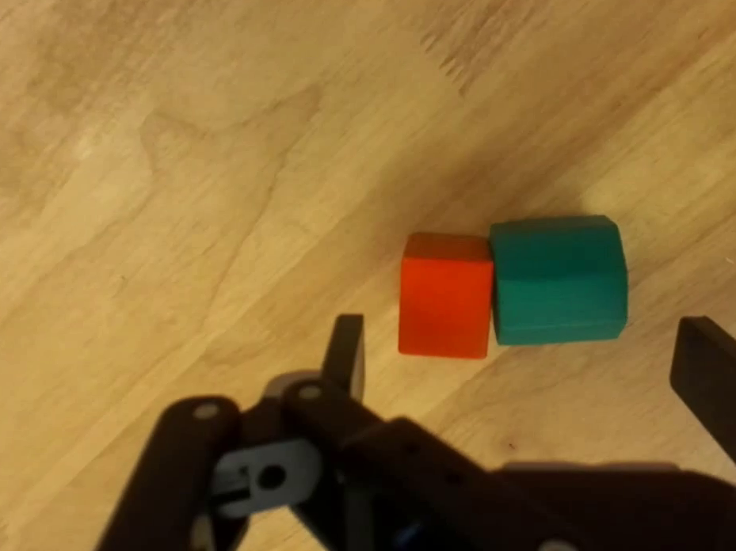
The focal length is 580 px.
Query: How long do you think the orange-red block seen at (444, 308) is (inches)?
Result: ~1.6 inches
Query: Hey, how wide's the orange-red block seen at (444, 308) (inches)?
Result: ~1.1 inches
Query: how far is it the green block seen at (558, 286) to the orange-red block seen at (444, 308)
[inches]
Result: ~1.3 inches
